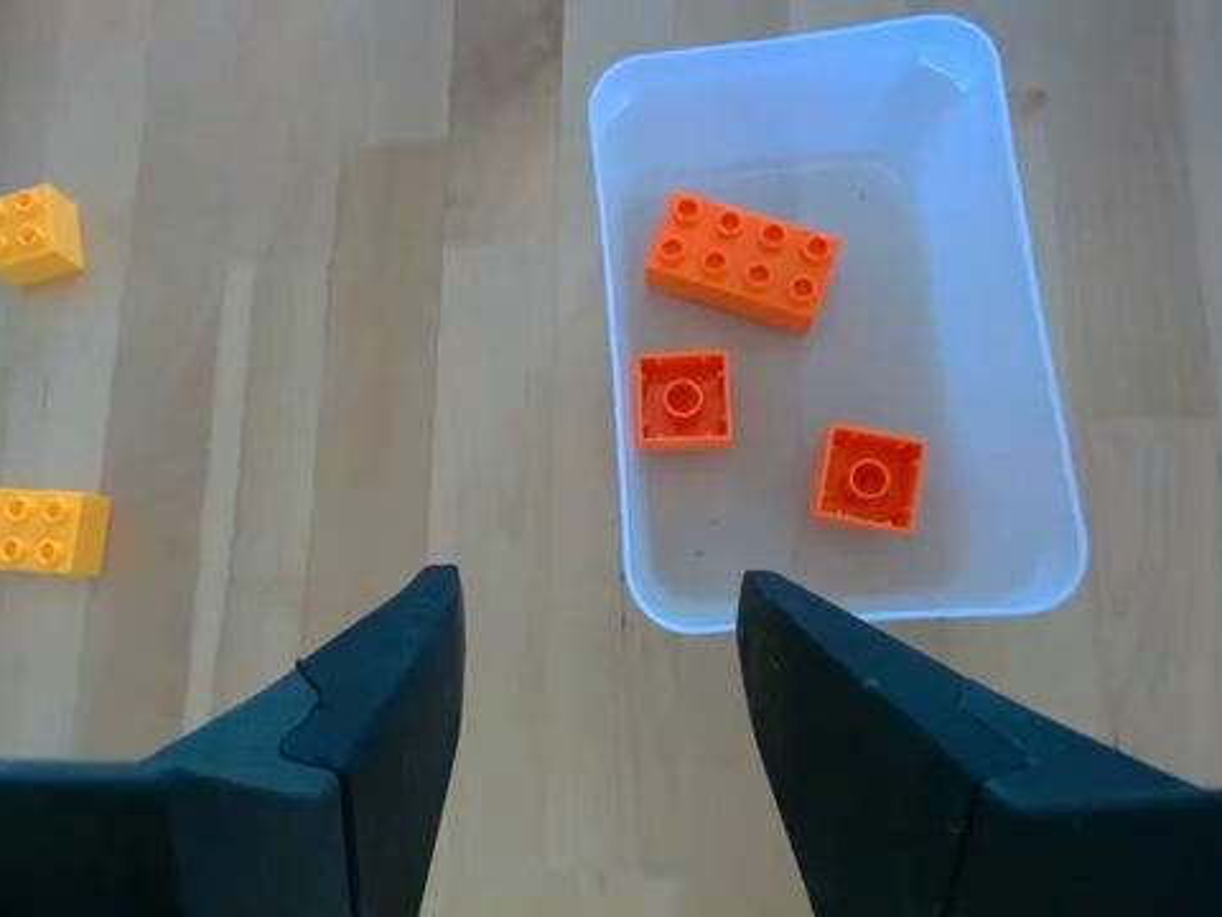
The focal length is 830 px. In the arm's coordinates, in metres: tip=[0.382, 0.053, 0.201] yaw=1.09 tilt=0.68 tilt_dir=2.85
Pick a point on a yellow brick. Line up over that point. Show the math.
Yellow brick: at (3, 531)
Where the gripper would land: (640, 690)
Error right in the picture ~ -0.245 m
Error up in the picture ~ 0.061 m
Picture right, in the arm's axes = (cos(yaw), sin(yaw)) = (cos(1.09), sin(1.09)) = (0.462, 0.887)
Picture up, in the arm's axes = (-sin(yaw), cos(yaw)) = (-0.887, 0.462)
Move = error right * picture right + error up * picture up = -0.245 * (0.462, 0.887) + 0.061 * (-0.887, 0.462) = (-0.167, -0.189) m
Target = tip + move = (0.382, 0.053) + (-0.167, -0.189) = (0.215, -0.136) m
Distance to move = sqrt((-0.167)**2 + (-0.189)**2) = 0.252 m
Lined up before moving (within 0.02 m)? 0.252 >= 0.02, so no
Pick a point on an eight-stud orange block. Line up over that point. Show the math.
Eight-stud orange block: at (734, 258)
Where the gripper would land: (640, 690)
Error right in the picture ~ 0.042 m
Error up in the picture ~ 0.151 m
Picture right, in the arm's axes = (cos(yaw), sin(yaw)) = (cos(1.09), sin(1.09)) = (0.462, 0.887)
Picture up, in the arm's axes = (-sin(yaw), cos(yaw)) = (-0.887, 0.462)
Move = error right * picture right + error up * picture up = 0.042 * (0.462, 0.887) + 0.151 * (-0.887, 0.462) = (-0.115, 0.107) m
Target = tip + move = (0.382, 0.053) + (-0.115, 0.107) = (0.267, 0.160) m
Distance to move = sqrt((-0.115)**2 + 0.107**2) = 0.157 m
Lined up before moving (within 0.02 m)? 0.157 >= 0.02, so no
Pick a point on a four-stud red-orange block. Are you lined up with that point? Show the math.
Four-stud red-orange block: at (683, 380)
Where the gripper would land: (640, 690)
Error right in the picture ~ 0.021 m
Error up in the picture ~ 0.105 m
Picture right, in the arm's axes = (cos(yaw), sin(yaw)) = (cos(1.09), sin(1.09)) = (0.462, 0.887)
Picture up, in the arm's axes = (-sin(yaw), cos(yaw)) = (-0.887, 0.462)
Move = error right * picture right + error up * picture up = 0.021 * (0.462, 0.887) + 0.105 * (-0.887, 0.462) = (-0.083, 0.067) m
Target = tip + move = (0.382, 0.053) + (-0.083, 0.067) = (0.299, 0.120) m
Distance to move = sqrt((-0.083)**2 + 0.067**2) = 0.107 m
Lined up (within 0.02 m)? 0.107 >= 0.02, so no
